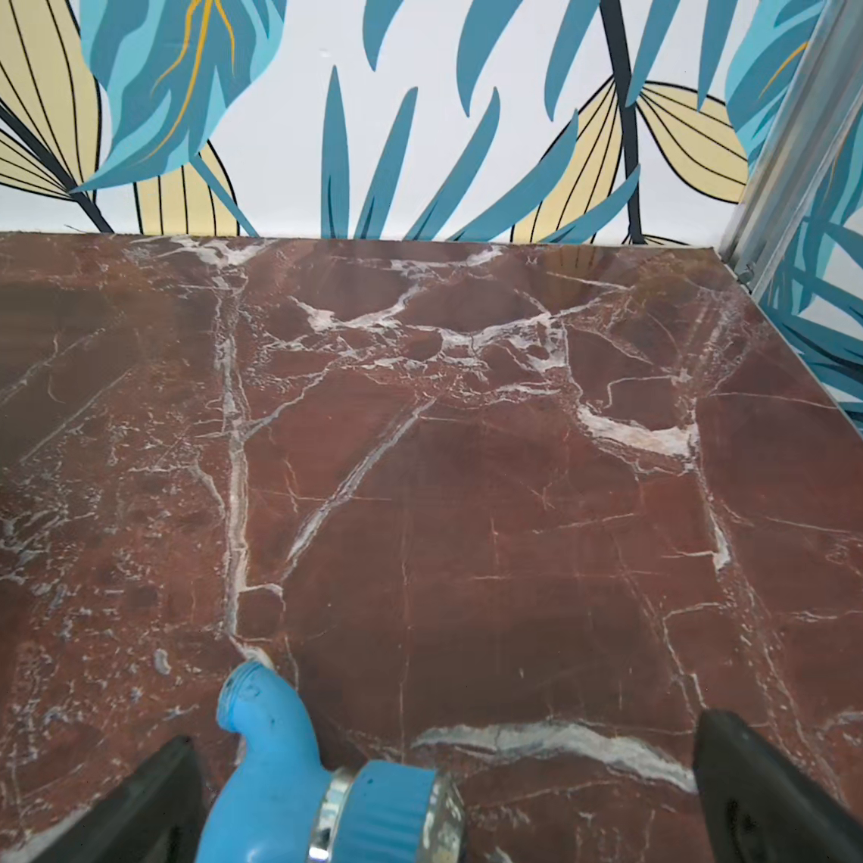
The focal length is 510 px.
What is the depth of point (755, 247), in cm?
42.9
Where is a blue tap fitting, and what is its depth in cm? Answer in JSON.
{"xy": [349, 840], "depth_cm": 12.7}
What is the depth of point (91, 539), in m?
0.214
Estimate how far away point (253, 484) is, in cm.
23.7
